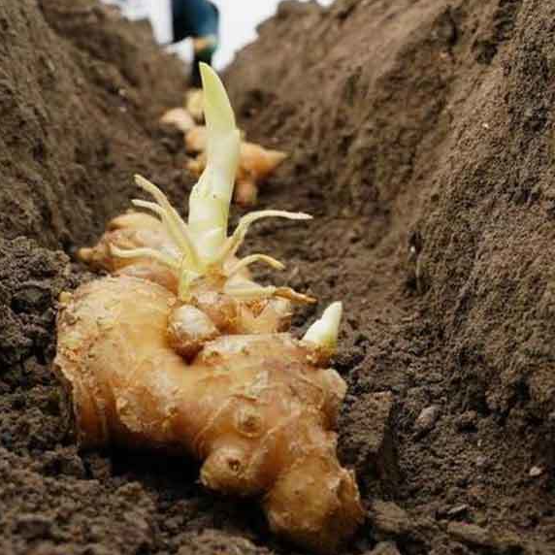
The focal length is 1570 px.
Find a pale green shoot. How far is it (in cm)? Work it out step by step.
Pixel: (211, 209)
Edge pixels: (211, 69), (228, 292)
Apparent span = sqrt((228 - 211)^2 + (292 - 69)^2) = 224 px
True span: about 6.2 cm
Distance = focal length * true span / apparent span = 1570 * 6.2 / 224 = 43.5 cm
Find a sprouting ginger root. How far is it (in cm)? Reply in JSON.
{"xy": [210, 357], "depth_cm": 38.3}
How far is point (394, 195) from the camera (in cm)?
53.5
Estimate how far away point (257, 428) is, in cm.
37.0
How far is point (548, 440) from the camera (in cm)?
37.8
